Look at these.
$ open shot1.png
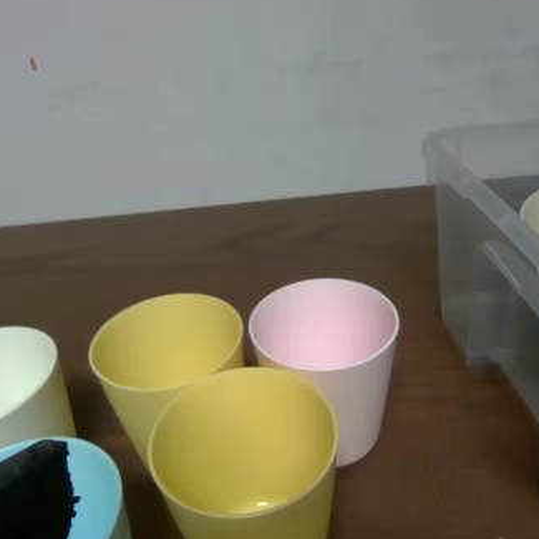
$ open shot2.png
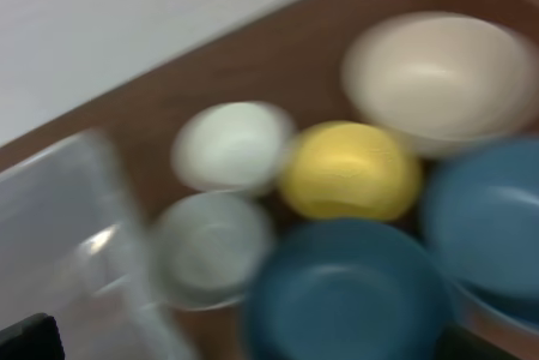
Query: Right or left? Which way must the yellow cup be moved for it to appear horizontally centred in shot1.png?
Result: right
